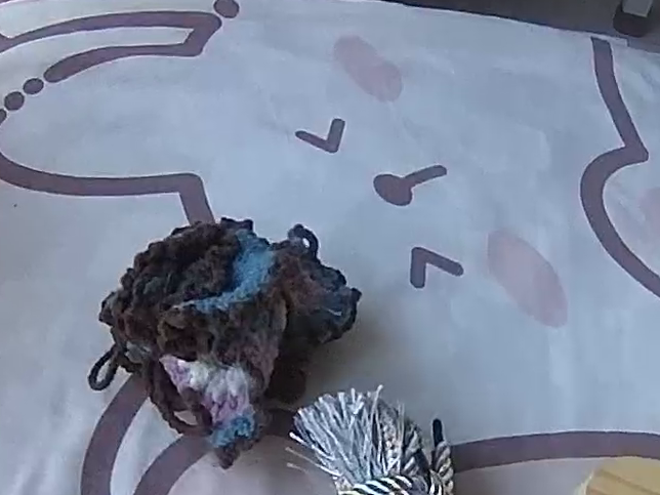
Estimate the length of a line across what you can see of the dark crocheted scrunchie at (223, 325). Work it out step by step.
Actual size ~ 8.5 cm
Edges: (151, 402), (299, 225)
Apparent size = sqrt((299 - 151)**2 + (402 - 225)**2) = 231 px
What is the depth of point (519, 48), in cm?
39.3
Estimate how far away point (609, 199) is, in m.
0.361
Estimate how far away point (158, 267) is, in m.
0.256
